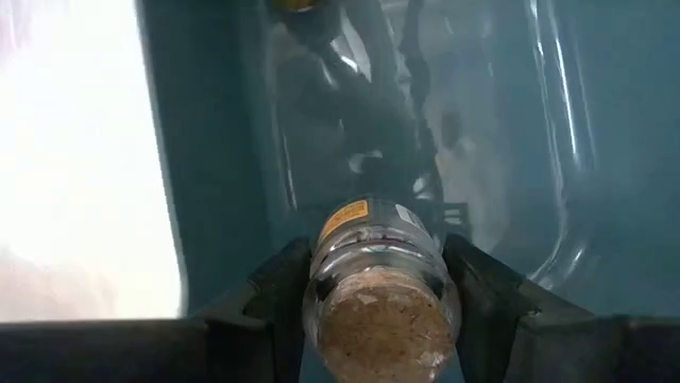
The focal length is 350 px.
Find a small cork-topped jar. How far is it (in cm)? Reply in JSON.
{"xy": [380, 309], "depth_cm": 7.3}
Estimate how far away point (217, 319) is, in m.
0.058
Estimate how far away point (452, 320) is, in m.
0.082
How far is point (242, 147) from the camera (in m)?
0.181
